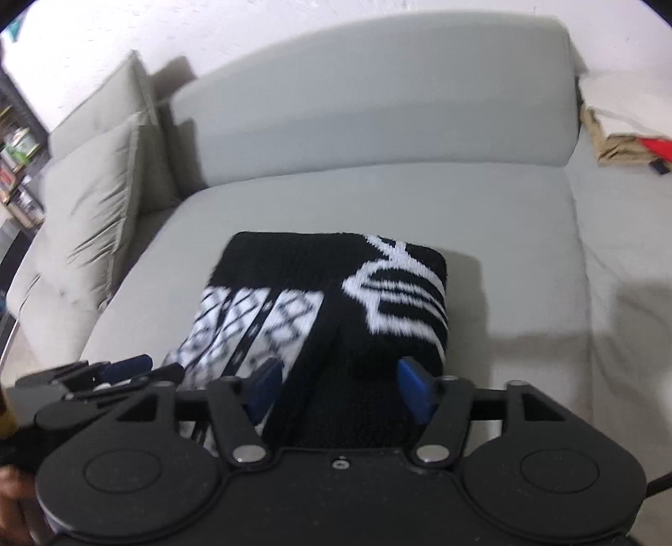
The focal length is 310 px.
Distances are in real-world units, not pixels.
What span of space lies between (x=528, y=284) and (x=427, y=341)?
172 millimetres

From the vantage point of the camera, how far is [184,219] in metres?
0.622

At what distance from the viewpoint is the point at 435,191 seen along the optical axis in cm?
42.7

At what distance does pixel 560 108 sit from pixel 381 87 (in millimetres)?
305

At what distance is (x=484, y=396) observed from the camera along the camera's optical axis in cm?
8.4

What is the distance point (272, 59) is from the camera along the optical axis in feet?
1.569

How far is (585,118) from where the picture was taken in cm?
30.3

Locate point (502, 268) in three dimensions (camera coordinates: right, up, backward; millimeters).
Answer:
(179, 26, -320)

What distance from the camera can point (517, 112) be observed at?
384 mm

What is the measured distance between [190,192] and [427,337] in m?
0.771

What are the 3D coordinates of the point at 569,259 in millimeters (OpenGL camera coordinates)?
(266, 37, -297)

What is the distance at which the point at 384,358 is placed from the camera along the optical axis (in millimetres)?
206

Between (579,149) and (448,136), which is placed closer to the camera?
(579,149)

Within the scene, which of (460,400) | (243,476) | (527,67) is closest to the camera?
(243,476)

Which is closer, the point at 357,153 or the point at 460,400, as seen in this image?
the point at 460,400

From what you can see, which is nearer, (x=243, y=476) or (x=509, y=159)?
(x=243, y=476)

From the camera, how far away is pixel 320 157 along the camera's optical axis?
567 mm

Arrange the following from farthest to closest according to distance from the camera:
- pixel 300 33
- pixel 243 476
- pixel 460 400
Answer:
pixel 300 33, pixel 460 400, pixel 243 476

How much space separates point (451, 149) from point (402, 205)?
0.155m

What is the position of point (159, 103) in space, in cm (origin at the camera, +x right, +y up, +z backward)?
(-49.7, 50.8, -62.8)

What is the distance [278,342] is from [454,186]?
13.64 inches

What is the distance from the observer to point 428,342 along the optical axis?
0.694ft

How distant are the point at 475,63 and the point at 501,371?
451mm
